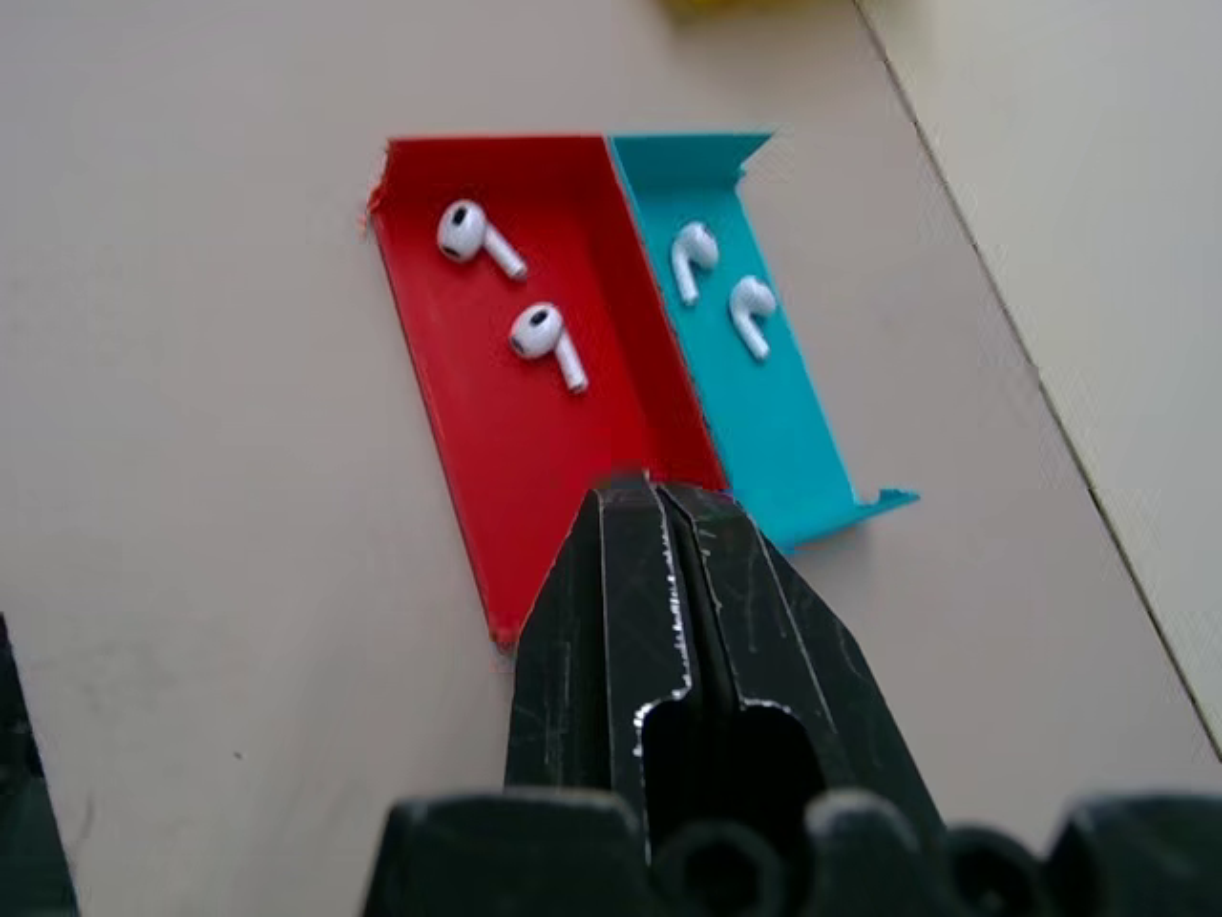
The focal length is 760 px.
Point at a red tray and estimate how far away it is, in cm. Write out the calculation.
Pixel: (524, 447)
Edges: (425, 400), (669, 329)
Apparent span = sqrt((669 - 425)^2 + (400 - 329)^2) = 254 px
Actual span: about 7.9 cm
Depth = focal length * actual span / apparent span = 760 * 7.9 / 254 = 23.6 cm
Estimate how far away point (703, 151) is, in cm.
27.2
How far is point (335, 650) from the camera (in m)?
0.194
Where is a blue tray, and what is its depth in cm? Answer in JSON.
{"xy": [766, 419], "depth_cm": 27.2}
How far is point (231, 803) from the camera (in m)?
0.175
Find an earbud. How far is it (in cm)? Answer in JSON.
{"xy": [464, 230], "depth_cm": 23.3}
